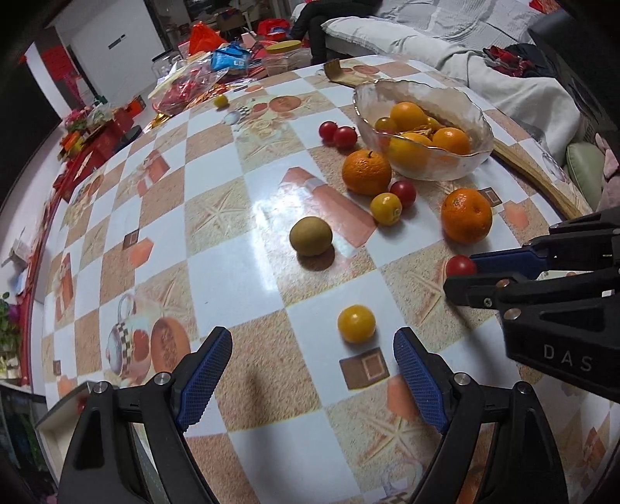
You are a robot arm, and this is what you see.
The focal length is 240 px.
1. State whether the red tomato seen at (459, 264) lies to the right or left of the kiwi as seen in the image.
right
2. Is the kiwi too wide relative to a 0.01 metres gripper opening? (Y/N)
Y
3. What displacement of the yellow fruit seen at (386, 207), in camera-frame left/right, up/down and forward/back, would make it coincide with the kiwi seen at (310, 237)? I need it in m.
left: 0.049 / down: 0.021 / back: 0.005
